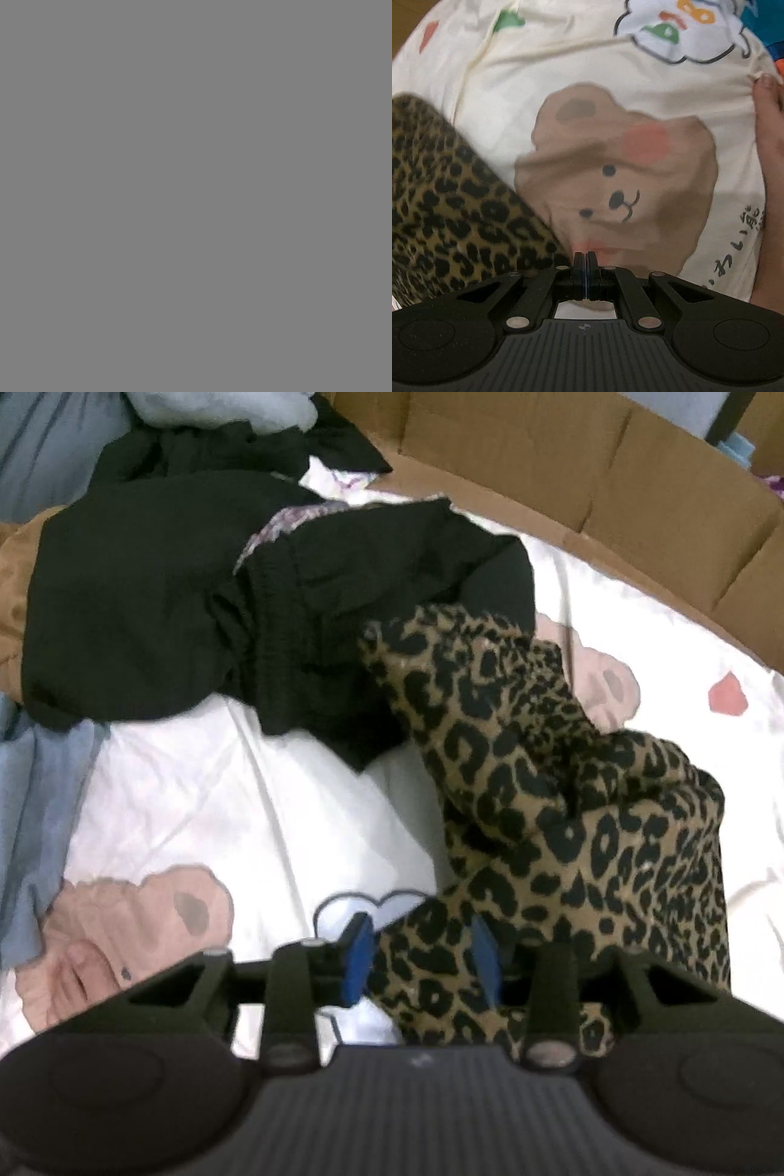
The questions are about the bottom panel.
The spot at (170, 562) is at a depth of 12.2 inches.
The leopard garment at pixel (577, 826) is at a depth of 8.0 inches.
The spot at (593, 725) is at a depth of 14.0 inches.
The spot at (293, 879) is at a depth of 12.2 inches.
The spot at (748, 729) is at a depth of 15.1 inches.
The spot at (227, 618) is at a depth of 13.0 inches.
